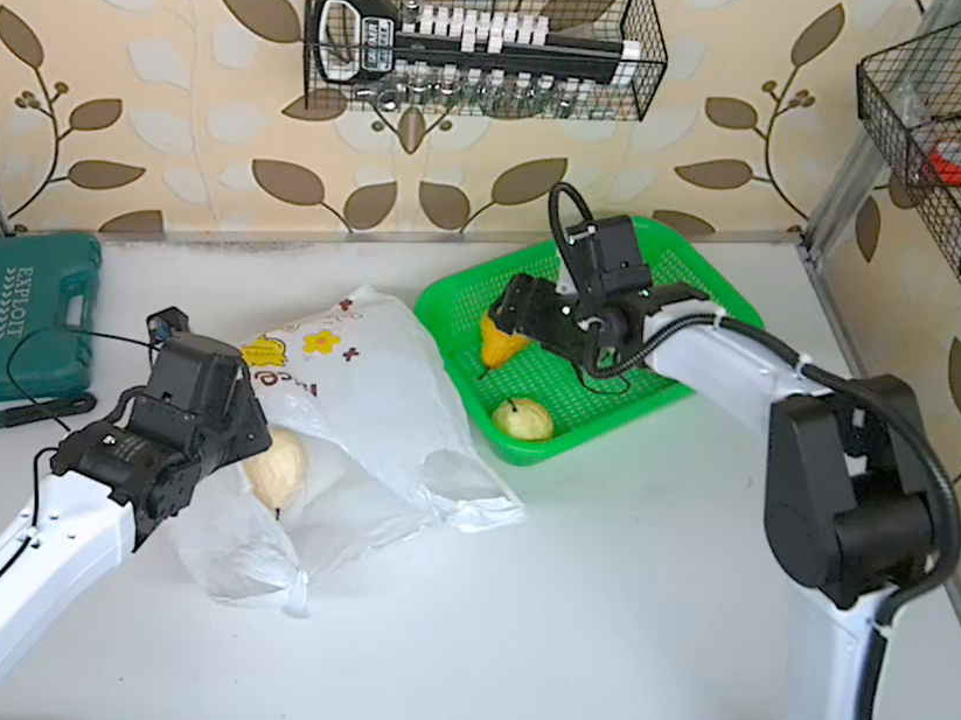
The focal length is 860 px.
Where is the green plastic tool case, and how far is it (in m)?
(13, 321), 1.082 m
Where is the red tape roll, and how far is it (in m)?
(960, 163), 0.831 m
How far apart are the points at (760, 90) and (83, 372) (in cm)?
91.4
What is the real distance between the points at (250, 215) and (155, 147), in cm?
16.8
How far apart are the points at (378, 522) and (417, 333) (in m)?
0.210
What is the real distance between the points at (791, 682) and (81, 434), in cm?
54.9
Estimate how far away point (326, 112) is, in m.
1.143
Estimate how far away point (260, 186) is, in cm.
120.8
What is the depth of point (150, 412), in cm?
63.2
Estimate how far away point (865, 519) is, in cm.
55.2
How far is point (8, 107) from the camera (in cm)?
111.0
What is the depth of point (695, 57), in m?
1.048
